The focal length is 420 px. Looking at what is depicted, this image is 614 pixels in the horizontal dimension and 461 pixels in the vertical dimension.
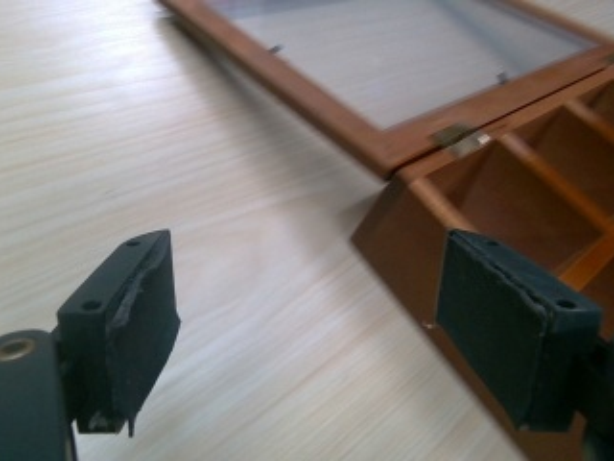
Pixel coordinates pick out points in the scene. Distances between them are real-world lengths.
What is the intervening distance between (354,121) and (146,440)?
147 millimetres

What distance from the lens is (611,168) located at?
221 millimetres

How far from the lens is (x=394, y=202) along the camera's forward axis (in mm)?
170

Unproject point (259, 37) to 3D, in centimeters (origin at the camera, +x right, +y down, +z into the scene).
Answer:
(-3.1, -12.7, 27.2)

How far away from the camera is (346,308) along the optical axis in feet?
0.59

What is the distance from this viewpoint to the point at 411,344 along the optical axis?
0.18 metres

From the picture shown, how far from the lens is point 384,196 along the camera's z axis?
17.3 centimetres

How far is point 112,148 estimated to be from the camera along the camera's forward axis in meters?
0.19

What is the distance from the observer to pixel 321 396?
0.515 feet

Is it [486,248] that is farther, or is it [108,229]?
[108,229]

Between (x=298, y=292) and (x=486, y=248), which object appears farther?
(x=298, y=292)

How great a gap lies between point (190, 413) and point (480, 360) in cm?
9.9

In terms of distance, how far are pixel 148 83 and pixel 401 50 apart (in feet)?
0.61

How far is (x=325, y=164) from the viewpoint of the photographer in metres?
0.22

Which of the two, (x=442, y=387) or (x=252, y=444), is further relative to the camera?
(x=442, y=387)

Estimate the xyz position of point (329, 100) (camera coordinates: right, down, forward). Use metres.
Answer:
(0.010, -0.059, 0.193)

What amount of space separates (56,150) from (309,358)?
145mm

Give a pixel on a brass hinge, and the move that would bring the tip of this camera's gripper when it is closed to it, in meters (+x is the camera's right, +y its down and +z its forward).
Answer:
[461,141], offset (0.068, -0.046, 0.073)
